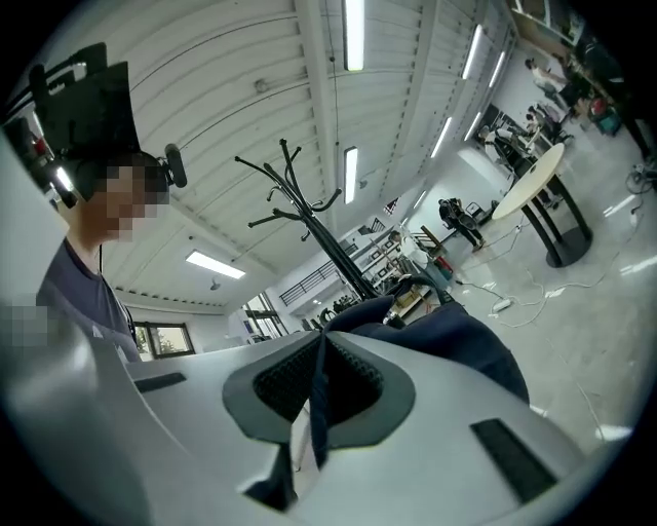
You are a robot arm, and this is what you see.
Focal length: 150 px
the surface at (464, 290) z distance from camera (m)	2.00
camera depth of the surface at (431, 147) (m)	3.35
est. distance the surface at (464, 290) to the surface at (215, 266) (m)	3.85
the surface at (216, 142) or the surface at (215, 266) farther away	surface at (215, 266)
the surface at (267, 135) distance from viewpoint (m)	1.38
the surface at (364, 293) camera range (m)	0.40
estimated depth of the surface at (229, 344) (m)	2.73
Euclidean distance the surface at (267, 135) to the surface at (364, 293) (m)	1.91
